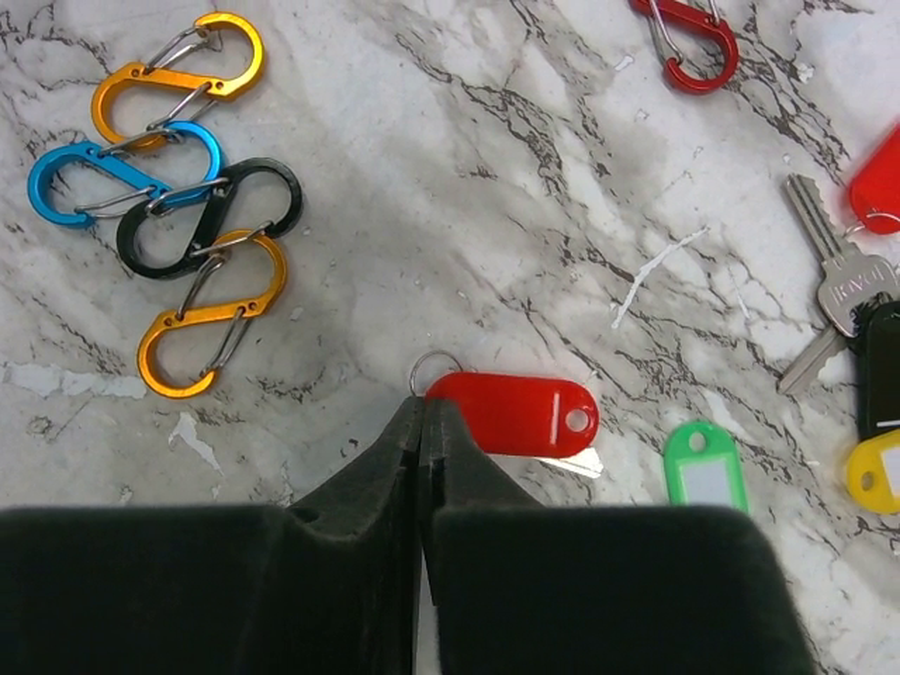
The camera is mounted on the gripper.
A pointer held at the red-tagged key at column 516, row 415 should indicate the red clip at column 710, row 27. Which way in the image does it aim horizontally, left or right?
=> right
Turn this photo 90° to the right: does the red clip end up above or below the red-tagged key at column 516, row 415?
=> below
